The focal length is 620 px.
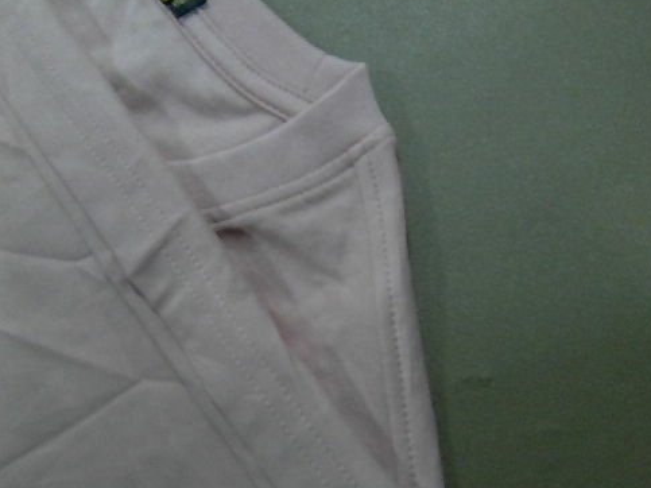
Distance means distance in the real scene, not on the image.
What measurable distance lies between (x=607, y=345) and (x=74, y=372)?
0.478 feet

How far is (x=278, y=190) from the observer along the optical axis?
0.178 m

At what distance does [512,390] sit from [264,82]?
111 mm

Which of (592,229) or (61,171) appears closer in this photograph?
(592,229)

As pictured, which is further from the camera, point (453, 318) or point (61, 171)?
point (61, 171)

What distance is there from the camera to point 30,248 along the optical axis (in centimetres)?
18.9

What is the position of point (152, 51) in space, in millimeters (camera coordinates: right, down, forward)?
(-53, -59, 194)

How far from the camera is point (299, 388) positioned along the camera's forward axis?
16.3 centimetres

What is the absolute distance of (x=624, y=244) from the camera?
0.524 ft

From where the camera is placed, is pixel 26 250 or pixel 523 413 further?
pixel 26 250

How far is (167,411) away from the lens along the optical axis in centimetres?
17.2

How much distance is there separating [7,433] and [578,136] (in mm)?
181

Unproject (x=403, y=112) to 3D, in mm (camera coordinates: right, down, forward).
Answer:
(22, -37, 177)

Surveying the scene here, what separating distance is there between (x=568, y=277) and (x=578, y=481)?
0.051m

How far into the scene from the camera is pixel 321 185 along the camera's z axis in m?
0.176

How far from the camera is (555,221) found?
0.538 ft

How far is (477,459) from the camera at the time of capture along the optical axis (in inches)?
6.14

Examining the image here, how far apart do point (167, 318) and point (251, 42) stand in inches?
3.36

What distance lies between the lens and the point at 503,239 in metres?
0.166

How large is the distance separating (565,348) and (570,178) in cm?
4.5

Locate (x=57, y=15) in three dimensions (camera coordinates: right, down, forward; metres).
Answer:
(-0.086, -0.073, 0.203)
